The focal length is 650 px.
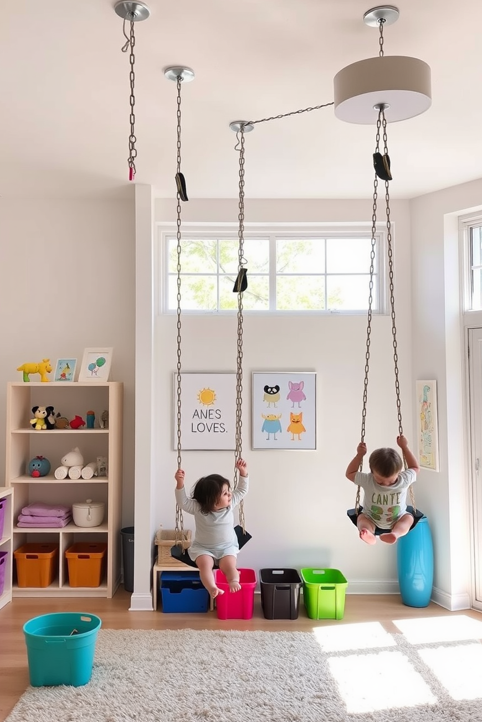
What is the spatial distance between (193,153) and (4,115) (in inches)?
44.8

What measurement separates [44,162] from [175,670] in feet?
10.5

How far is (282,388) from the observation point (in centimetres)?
503

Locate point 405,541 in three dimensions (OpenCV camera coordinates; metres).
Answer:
(1.18, 1.30, 4.73)

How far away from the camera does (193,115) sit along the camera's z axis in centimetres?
350

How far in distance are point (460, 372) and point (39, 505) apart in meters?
3.27

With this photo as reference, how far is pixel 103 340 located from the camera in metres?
5.20

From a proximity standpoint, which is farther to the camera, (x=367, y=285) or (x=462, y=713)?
(x=367, y=285)

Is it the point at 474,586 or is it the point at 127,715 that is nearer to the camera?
the point at 127,715

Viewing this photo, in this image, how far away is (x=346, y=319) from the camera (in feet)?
16.7

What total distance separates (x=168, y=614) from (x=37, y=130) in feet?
10.6

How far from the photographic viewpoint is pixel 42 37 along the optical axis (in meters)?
2.70

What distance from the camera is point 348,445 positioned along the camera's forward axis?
5051 mm

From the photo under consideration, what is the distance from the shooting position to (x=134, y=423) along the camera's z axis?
5.13 m

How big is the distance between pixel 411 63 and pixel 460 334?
8.83ft

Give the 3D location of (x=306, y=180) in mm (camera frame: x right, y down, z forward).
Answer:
(458, -1274, 4612)

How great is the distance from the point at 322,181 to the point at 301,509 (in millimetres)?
2444

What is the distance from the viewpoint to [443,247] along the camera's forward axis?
476 centimetres

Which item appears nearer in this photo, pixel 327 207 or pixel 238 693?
pixel 238 693

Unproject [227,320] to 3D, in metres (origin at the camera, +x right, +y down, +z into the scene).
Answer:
(-0.10, -0.32, 5.06)

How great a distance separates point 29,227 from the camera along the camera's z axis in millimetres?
5208
